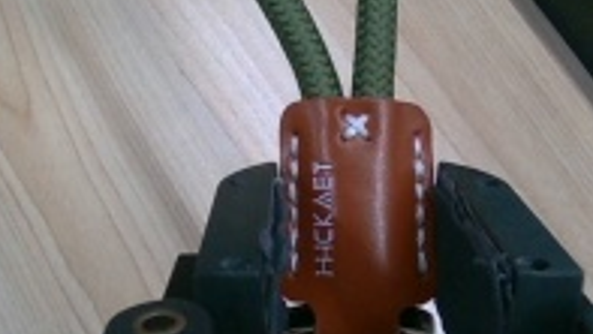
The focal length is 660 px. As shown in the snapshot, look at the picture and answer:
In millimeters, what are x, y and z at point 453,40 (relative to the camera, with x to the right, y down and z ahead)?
(58, -47, 242)

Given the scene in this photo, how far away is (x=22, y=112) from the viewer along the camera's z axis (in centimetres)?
22.8

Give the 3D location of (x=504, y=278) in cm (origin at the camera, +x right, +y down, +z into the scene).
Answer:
(2.3, 1.2, 7.1)

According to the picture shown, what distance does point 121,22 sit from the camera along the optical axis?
24.1cm

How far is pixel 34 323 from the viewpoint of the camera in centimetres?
20.4

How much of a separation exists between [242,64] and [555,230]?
0.123 metres

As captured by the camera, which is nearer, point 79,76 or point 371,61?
point 371,61

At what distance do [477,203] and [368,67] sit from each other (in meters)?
0.024

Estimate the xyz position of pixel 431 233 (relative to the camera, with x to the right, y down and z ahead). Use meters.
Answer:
(0.018, 0.009, 0.088)

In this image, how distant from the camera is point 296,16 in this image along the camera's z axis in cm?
9.6

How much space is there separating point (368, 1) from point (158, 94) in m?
0.149

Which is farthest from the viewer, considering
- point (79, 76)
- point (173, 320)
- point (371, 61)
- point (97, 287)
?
point (79, 76)

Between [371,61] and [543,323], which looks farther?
[371,61]

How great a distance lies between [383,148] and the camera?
0.283 feet

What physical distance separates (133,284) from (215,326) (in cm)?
14.5

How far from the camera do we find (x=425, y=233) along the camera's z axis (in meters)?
0.088

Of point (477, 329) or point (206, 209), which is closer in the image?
point (477, 329)

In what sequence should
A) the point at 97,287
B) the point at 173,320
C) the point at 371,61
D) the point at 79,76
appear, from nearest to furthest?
the point at 173,320
the point at 371,61
the point at 97,287
the point at 79,76

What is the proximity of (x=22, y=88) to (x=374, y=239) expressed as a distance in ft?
0.604

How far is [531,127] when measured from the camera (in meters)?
0.231

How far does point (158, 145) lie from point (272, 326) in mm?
158

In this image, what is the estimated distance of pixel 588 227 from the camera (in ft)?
0.720

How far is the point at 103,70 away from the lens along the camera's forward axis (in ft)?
0.767
